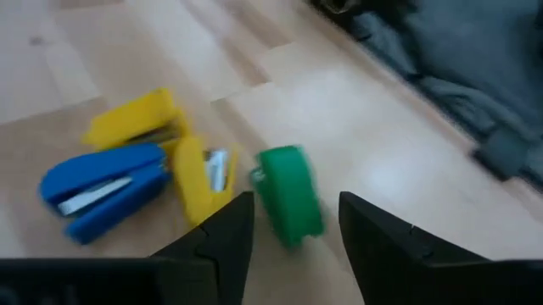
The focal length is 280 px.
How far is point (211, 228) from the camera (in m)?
0.07
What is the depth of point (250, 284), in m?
0.10
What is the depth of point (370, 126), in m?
0.17
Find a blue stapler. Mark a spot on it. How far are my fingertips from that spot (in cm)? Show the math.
Where the fingertips would meet: pixel (298, 203), depth: about 11.0 cm
Blue stapler: pixel (97, 187), depth: about 9.0 cm
Ahead = object depth - fingertip depth = 9.0 - 11.0 = -2.0 cm
Right of the fingertips: about -6.8 cm
Down from the fingertips: about -0.8 cm
Total distance = sqrt(ahead^2 + right^2 + down^2) = sqrt((-2.0)^2 + (-6.8)^2 + (-0.8)^2) = 7.1 cm
